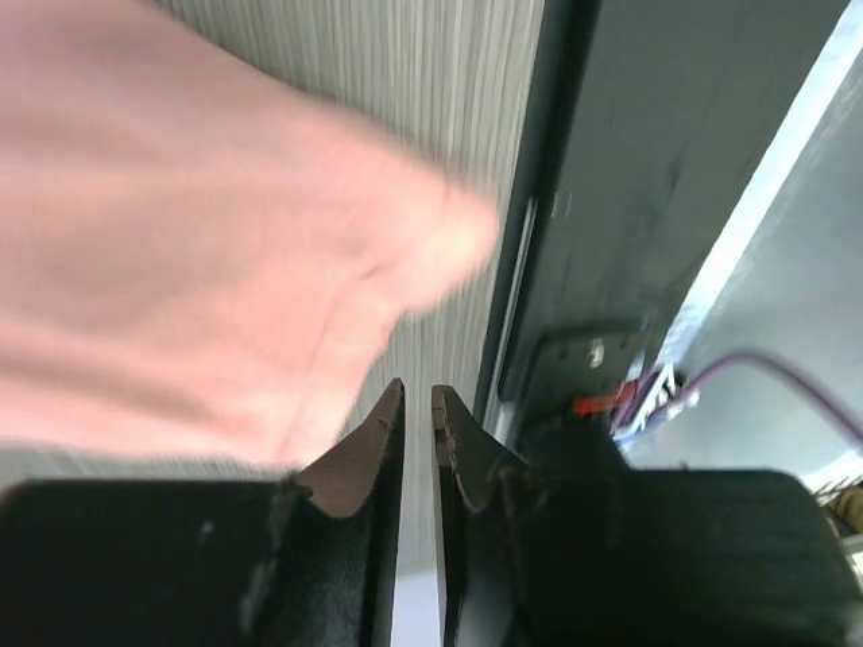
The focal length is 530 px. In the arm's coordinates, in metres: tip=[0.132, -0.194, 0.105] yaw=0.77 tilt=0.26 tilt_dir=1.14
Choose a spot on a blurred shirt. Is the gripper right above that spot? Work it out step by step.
Blurred shirt: pixel (177, 243)
Spot straight below the gripper: (365, 210)
Offset right in the picture ≈ -0.074 m
Offset up in the picture ≈ -0.003 m
Picture right, in the arm's axes = (cos(yaw), sin(yaw)) = (cos(0.77), sin(0.77)) = (0.718, 0.696)
Picture up, in the arm's axes = (-sin(yaw), cos(yaw)) = (-0.696, 0.718)
Move = offset right × picture right + offset up × picture up = -0.074 × (0.718, 0.696) + (-0.003) × (-0.696, 0.718) = (-0.051, -0.054) m
Target = tip + move = (0.132, -0.194) + (-0.051, -0.054) = (0.081, -0.248) m
Distance to move = √((-0.051)² + (-0.054)²) = 0.074 m
Lined up (within 0.02 m)? 0.074 ≥ 0.02, so no
